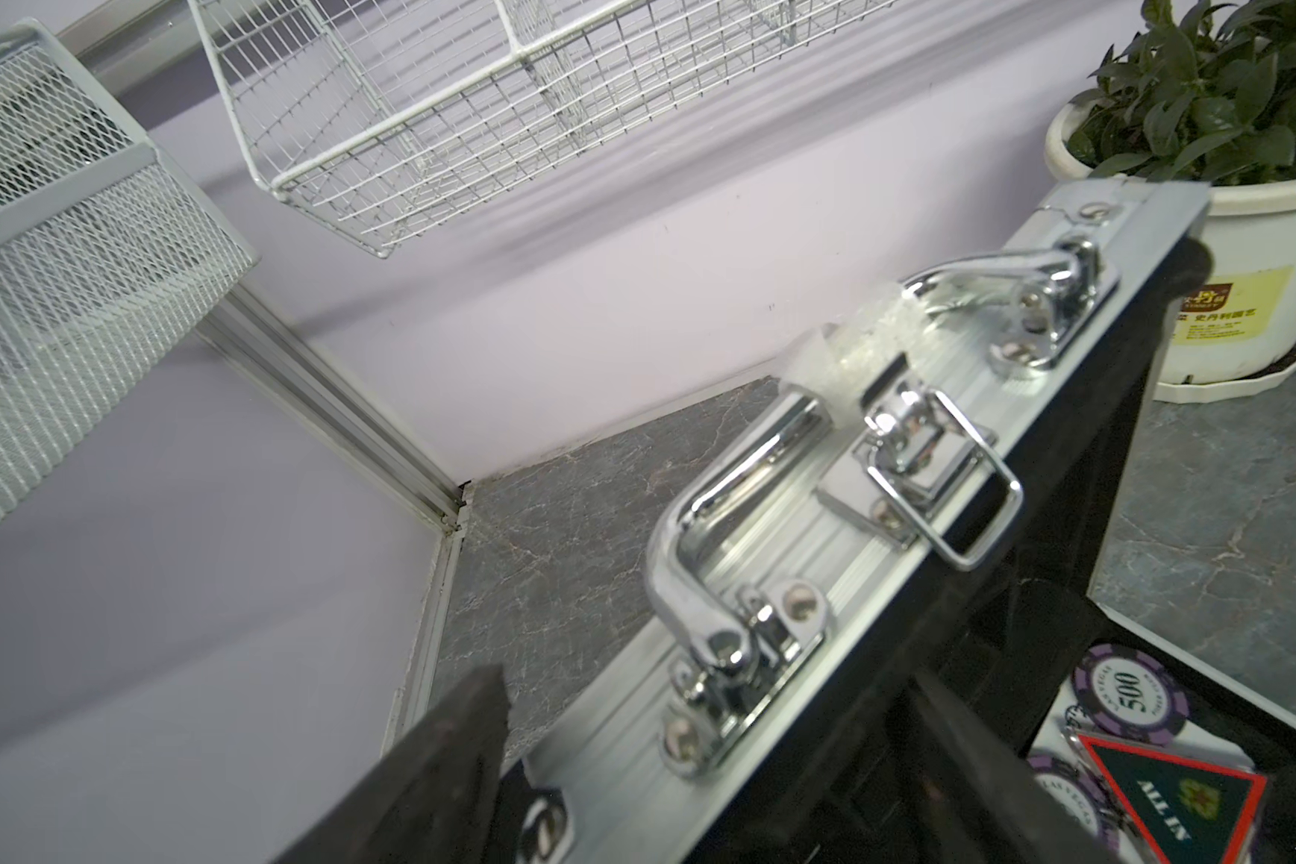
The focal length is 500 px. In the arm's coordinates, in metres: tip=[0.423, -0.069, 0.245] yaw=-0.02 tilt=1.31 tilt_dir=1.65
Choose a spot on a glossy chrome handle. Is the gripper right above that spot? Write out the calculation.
Glossy chrome handle: at (736, 483)
Going straight down, the gripper lands at: (686, 694)
Offset right in the image ≈ 0.021 m
Offset up in the image ≈ 0.019 m
Image right, in the arm's axes = (cos(yaw), sin(yaw)) = (cos(-0.02), sin(-0.02)) = (1.000, -0.020)
Image up, in the arm's axes = (-sin(yaw), cos(yaw)) = (0.020, 1.000)
Move = offset right * image right + offset up * image up = 0.021 * (1.000, -0.020) + 0.019 * (0.020, 1.000) = (0.021, 0.019) m
Goal = tip + move = (0.423, -0.069) + (0.021, 0.019) = (0.444, -0.050) m
Distance to move = sqrt(0.021^2 + 0.019^2) = 0.028 m
Lined up (within 0.02 m)? 0.028 >= 0.02, so no
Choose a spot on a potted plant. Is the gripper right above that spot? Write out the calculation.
Potted plant: at (1253, 104)
Going straight down, the gripper lands at: (686, 694)
Offset right in the image ≈ 0.253 m
Offset up in the image ≈ 0.214 m
Image right, in the arm's axes = (cos(yaw), sin(yaw)) = (cos(-0.02), sin(-0.02)) = (1.000, -0.020)
Image up, in the arm's axes = (-sin(yaw), cos(yaw)) = (0.020, 1.000)
Move = offset right * image right + offset up * image up = 0.253 * (1.000, -0.020) + 0.214 * (0.020, 1.000) = (0.257, 0.209) m
Goal = tip + move = (0.423, -0.069) + (0.257, 0.209) = (0.680, 0.140) m
Distance to move = sqrt(0.257^2 + 0.209^2) = 0.331 m
Lined up (within 0.02 m)? 0.331 >= 0.02, so no
